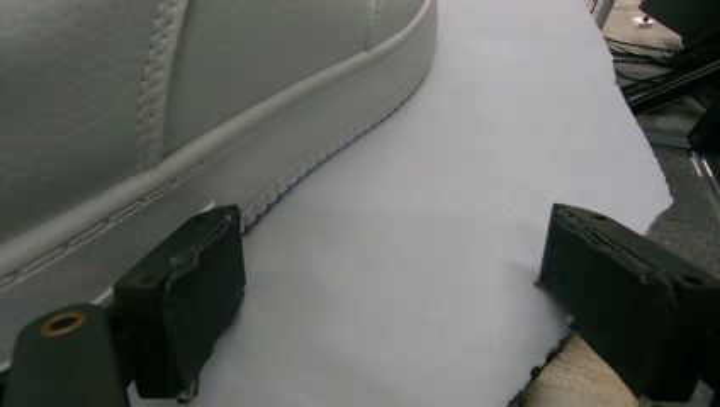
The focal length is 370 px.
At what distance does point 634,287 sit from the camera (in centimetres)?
6.4

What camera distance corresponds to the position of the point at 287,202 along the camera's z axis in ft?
0.41

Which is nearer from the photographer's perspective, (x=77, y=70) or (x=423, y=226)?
(x=77, y=70)

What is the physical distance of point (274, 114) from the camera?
0.11 meters

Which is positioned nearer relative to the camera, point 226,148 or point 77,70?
point 77,70

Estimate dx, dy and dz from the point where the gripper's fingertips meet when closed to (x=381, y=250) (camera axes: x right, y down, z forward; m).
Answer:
(-0.002, 0.008, 0.000)

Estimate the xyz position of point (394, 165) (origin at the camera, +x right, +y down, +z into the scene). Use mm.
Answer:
(13, -14, 138)

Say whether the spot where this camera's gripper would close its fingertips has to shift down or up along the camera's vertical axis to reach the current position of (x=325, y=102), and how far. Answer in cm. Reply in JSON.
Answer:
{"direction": "up", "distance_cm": 4.0}

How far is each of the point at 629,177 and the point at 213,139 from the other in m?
0.14

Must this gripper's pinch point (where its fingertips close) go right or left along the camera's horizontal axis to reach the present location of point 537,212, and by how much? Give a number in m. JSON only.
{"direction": "right", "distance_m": 0.050}

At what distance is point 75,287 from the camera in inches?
2.80

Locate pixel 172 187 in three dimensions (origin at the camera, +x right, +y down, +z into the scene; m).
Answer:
(-0.044, -0.004, 0.087)

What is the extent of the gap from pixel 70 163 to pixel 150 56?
2.5cm

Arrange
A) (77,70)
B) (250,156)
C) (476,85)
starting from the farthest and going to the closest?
1. (476,85)
2. (250,156)
3. (77,70)

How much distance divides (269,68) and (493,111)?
0.10 meters

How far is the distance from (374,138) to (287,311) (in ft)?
0.26

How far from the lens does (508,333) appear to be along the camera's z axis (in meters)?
0.09

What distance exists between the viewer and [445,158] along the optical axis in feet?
0.46

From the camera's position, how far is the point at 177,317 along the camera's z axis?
6.0cm

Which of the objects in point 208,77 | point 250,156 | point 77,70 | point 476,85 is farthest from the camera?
point 476,85

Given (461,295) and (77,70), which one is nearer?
(77,70)

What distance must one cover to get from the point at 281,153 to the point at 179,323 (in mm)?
66

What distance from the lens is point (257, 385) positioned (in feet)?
0.28

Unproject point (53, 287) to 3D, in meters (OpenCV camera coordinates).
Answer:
(-0.057, 0.016, 0.069)

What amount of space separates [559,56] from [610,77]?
0.03 m

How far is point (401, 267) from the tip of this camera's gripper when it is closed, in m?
0.01

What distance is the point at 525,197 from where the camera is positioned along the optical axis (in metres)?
0.13
